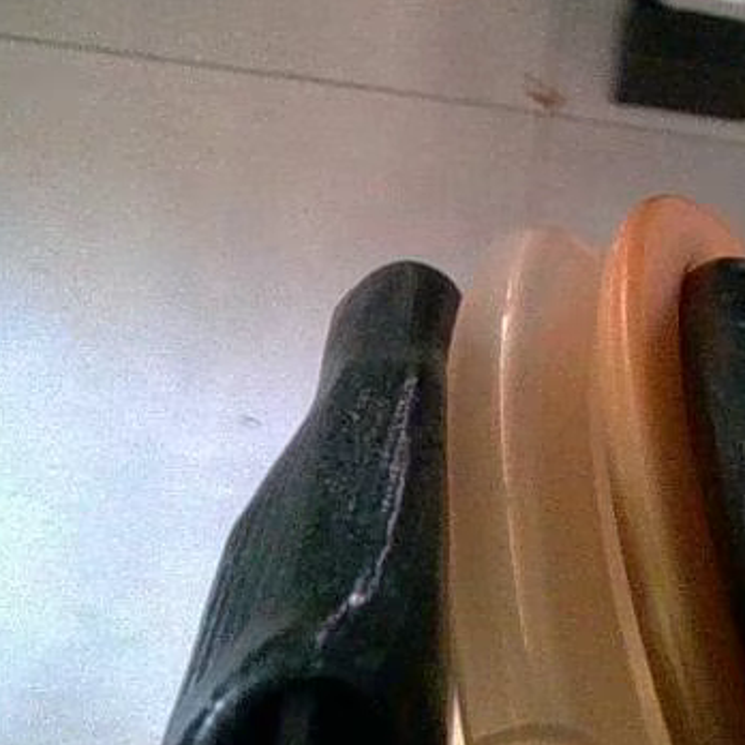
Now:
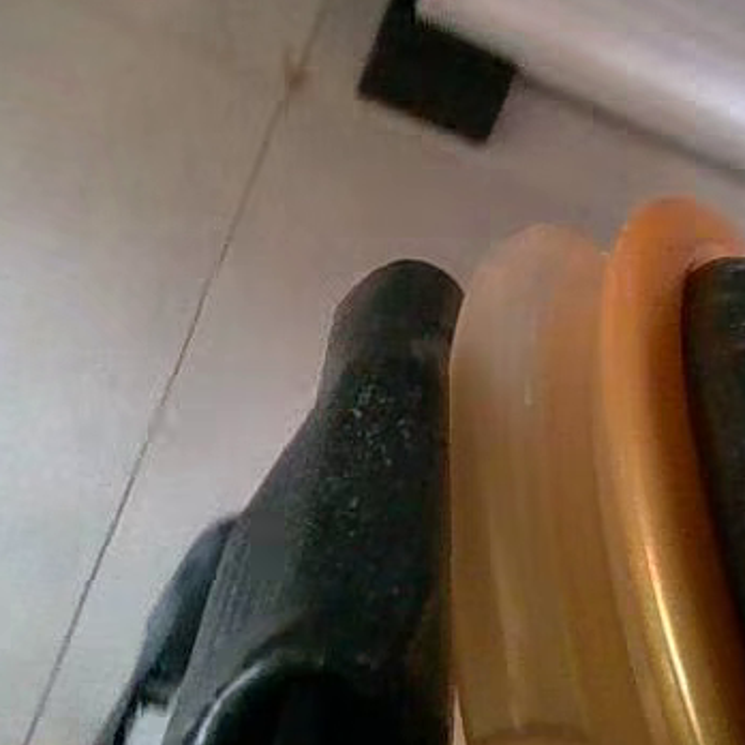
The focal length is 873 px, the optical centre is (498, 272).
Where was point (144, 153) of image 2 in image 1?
[424, 221]
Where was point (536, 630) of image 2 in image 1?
moved
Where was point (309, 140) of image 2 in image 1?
[575, 165]
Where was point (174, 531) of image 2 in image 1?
hidden
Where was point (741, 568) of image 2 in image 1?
on the gripper
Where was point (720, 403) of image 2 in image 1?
on the gripper
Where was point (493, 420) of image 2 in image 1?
moved
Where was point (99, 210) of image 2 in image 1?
hidden
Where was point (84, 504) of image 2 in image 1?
hidden
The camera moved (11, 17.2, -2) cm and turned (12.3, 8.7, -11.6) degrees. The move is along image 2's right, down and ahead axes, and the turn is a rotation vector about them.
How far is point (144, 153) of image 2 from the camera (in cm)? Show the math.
In image 1: (424, 221)
Lens distortion: small
With the camera's turn undone = (424, 221) rotated by (-12.3, -8.7, 11.6) degrees = (280, 381)
Parallax in y = 381 - 153 = 228 px
Pixels from centre = 381 - 272 = 109 px
Depth = (focal length * move down - pixels from centre * move ahead) / parallax = (873 * 17.2 - 109 * (-2)) / 228 = (15015.6 - (-218)) / 228 = 15233.6 / 228 = 66.8 cm
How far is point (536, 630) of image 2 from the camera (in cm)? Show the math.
In image 1: it moved, so can't triangulate
Depth by eye ~ 7.0 cm
